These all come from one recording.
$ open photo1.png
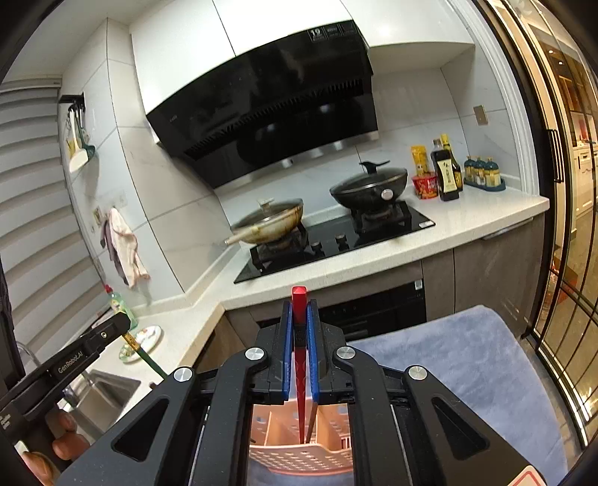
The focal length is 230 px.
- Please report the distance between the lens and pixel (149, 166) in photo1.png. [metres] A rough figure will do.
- 0.73m
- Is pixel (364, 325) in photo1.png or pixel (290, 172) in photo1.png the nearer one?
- Pixel (364, 325) in photo1.png
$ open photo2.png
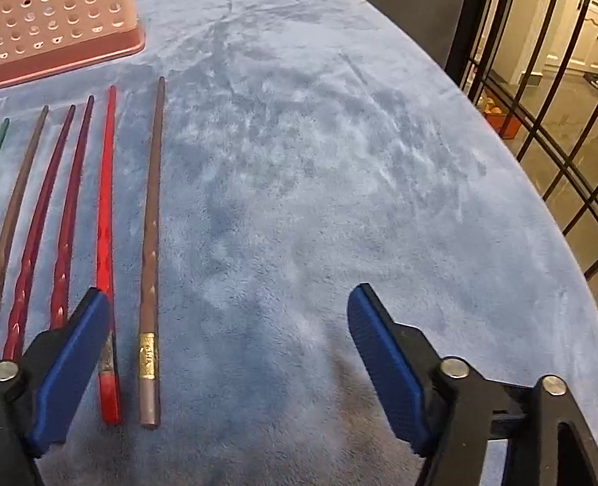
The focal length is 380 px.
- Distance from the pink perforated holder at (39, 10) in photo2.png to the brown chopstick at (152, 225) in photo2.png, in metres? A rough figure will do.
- 0.23m
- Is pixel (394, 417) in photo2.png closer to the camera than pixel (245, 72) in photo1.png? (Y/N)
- Y
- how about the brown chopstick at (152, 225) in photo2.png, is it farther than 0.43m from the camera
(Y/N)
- N
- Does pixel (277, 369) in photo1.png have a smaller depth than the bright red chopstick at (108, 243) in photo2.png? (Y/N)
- Y
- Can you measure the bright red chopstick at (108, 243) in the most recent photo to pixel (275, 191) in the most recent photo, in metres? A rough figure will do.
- 0.09m
